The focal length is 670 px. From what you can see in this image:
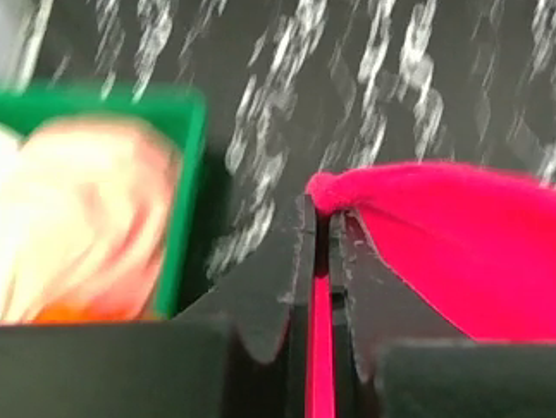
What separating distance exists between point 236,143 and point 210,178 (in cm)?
3.9

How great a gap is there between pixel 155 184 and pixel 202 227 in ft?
0.198

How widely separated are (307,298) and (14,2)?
2.346 ft

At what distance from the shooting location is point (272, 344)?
0.075 metres

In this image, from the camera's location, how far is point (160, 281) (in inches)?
20.79

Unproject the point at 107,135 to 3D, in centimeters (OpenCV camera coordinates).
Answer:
(-14.5, -6.4, 58.4)

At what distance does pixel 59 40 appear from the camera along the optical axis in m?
0.683

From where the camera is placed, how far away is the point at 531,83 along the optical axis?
23.42 inches

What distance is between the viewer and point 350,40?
63.5cm

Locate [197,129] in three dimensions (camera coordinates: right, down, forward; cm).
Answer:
(-6.6, -6.6, 56.0)

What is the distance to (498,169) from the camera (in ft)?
1.890

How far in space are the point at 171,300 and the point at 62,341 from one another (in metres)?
0.499

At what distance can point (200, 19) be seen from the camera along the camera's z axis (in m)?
0.667

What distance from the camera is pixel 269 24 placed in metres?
0.654

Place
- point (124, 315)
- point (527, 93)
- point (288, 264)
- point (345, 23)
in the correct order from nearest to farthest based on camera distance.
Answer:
point (288, 264)
point (124, 315)
point (527, 93)
point (345, 23)

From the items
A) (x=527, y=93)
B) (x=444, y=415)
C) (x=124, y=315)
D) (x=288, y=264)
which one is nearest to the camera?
(x=444, y=415)

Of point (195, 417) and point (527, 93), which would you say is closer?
point (195, 417)

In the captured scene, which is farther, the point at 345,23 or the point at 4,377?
the point at 345,23

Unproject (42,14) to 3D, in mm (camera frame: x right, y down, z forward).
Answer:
(-244, -202, 698)

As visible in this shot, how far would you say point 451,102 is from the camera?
60.1 centimetres

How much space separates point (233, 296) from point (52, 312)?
1.517 feet

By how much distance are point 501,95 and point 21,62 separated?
1.565ft

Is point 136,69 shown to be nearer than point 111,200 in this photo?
No
